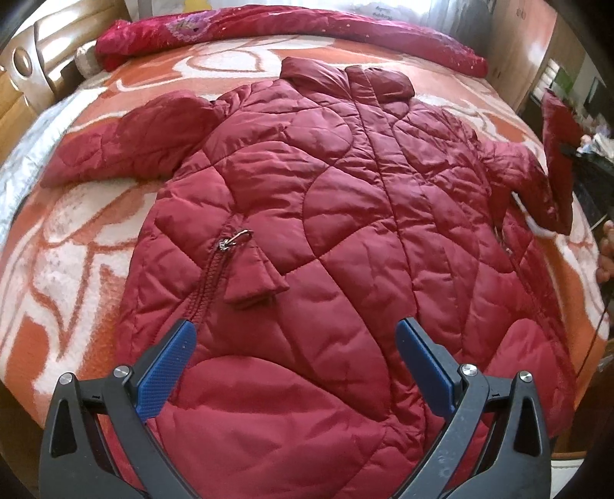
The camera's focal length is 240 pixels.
- depth of pixel (253, 368)
(in centimetres) Reply in plain English.
- The camera is separated from pixel (253, 368) by 13.5 cm.
- Is the gap between the camera and pixel (412, 96) smaller than 20 cm? Yes or no?
- no
- How much extra depth does pixel (336, 180) have over pixel (287, 451), in centimetres? Reply in plain English.
- The depth of pixel (336, 180) exceeds that of pixel (287, 451) by 11.3 cm.
- Pixel (255, 303) is how far from the camera, in centimetres? Reply in plain English.
- From the viewpoint of this photo, pixel (255, 303) is 15.3 cm away.
- Estimate the distance that separates pixel (412, 96) and pixel (415, 347). (in centimetres) Reply in plain English.
- distance from pixel (412, 96) to pixel (415, 347) is roughly 45.8 cm
